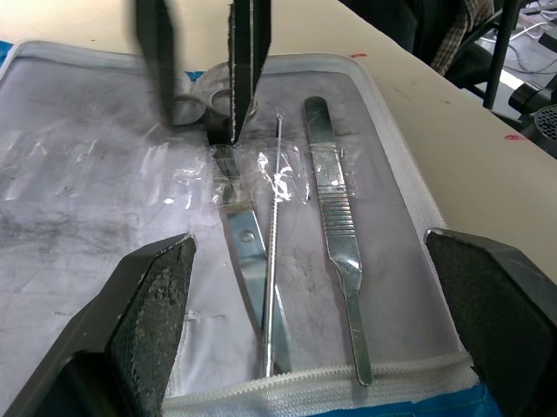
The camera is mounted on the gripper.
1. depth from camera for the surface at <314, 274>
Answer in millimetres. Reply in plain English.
95mm or so.
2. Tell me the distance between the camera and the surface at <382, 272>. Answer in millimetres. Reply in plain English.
Roughly 93mm from the viewpoint.
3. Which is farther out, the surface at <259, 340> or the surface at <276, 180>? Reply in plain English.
The farther one is the surface at <276, 180>.
